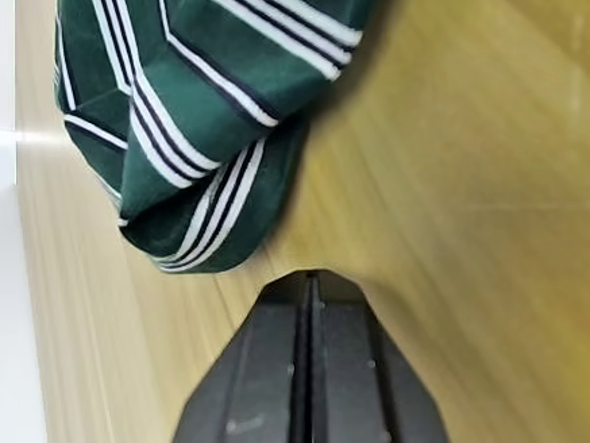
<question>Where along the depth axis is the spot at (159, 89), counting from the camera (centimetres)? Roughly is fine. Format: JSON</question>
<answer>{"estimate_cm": 11}</answer>
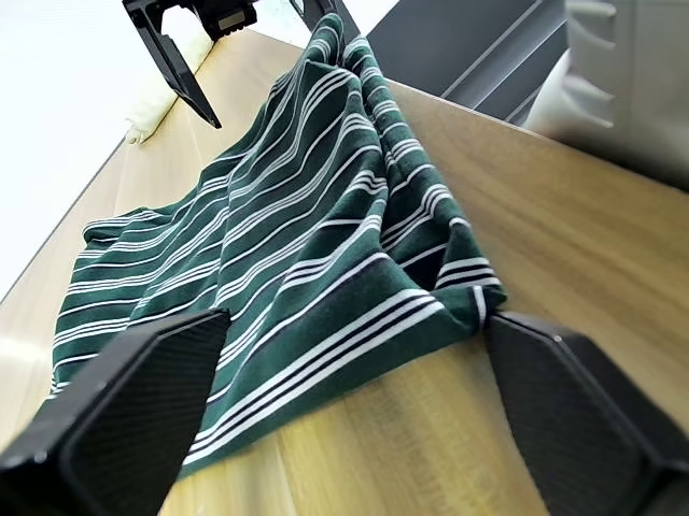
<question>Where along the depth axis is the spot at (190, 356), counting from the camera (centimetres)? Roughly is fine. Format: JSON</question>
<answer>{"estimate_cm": 8}</answer>
